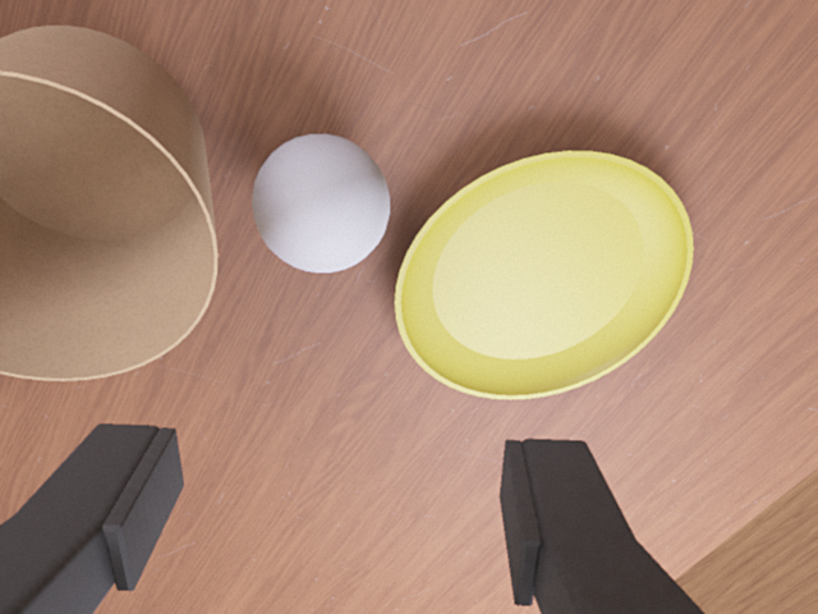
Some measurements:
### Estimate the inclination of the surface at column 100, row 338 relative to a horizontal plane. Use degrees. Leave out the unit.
82

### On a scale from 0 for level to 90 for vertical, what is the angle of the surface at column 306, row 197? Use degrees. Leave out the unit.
37

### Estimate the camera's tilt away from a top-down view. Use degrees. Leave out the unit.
39

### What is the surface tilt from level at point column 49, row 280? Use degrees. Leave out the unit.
82

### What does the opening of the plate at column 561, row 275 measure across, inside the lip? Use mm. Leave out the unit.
174

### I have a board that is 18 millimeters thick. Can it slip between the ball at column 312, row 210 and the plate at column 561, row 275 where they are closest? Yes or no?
Yes.

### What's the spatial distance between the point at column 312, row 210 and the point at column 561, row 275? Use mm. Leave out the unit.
182

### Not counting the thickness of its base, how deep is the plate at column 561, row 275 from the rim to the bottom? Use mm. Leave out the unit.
13

